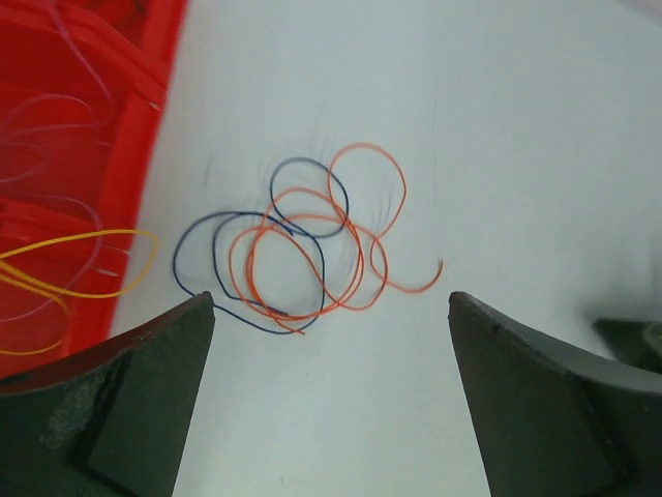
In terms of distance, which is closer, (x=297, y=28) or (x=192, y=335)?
(x=192, y=335)

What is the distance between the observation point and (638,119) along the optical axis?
49.2cm

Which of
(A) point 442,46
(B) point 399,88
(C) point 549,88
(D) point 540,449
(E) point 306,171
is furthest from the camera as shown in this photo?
(C) point 549,88

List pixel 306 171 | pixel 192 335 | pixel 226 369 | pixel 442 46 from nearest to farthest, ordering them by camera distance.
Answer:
pixel 192 335 → pixel 226 369 → pixel 306 171 → pixel 442 46

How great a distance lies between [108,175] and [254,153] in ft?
0.38

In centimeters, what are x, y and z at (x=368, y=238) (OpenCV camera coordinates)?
(3.0, -1.1, 35.2)

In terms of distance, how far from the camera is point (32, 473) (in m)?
0.06

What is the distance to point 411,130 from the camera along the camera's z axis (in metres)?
0.39

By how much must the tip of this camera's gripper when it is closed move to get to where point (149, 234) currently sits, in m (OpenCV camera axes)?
(-0.126, -0.030, 0.128)

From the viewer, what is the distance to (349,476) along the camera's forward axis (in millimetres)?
315

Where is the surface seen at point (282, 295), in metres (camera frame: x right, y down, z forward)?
(-0.041, 0.035, 0.322)

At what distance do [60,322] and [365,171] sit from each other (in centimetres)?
26.1

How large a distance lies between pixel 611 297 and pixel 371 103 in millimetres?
326

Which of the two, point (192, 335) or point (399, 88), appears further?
point (399, 88)

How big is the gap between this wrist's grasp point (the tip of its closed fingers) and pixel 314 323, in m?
0.18

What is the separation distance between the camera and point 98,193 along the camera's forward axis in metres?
0.25

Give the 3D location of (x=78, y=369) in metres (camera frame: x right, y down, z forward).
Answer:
(-0.050, 0.023, 0.078)

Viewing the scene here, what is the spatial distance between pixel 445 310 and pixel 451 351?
3.7 centimetres

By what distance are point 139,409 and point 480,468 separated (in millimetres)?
345

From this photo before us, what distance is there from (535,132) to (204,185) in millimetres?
349

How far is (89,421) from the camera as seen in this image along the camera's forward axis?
73 millimetres

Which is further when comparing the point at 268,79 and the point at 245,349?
the point at 268,79

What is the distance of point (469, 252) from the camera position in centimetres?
38.2

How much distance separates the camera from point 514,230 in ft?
1.32

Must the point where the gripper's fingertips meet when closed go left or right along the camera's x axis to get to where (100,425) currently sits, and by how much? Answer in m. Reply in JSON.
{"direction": "left", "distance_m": 0.043}

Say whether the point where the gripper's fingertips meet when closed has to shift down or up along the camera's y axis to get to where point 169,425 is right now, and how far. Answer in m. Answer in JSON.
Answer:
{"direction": "down", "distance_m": 0.029}

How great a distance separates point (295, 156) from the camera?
1.130 feet
